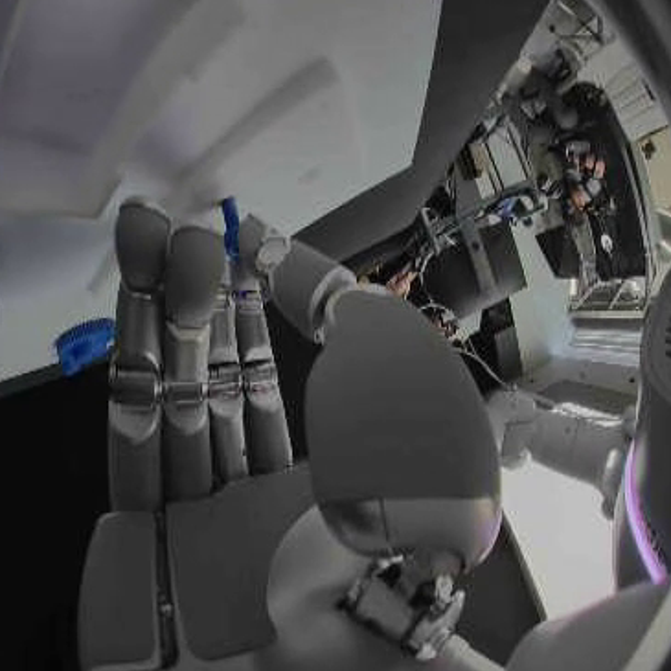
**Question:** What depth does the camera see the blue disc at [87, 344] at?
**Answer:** ~14 centimeters.

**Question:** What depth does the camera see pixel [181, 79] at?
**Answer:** ~5 centimeters.

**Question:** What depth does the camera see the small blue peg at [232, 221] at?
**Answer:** ~11 centimeters.

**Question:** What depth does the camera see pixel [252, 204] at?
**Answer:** ~14 centimeters.

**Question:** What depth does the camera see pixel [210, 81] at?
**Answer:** ~5 centimeters.

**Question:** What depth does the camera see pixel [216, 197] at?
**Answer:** ~11 centimeters.

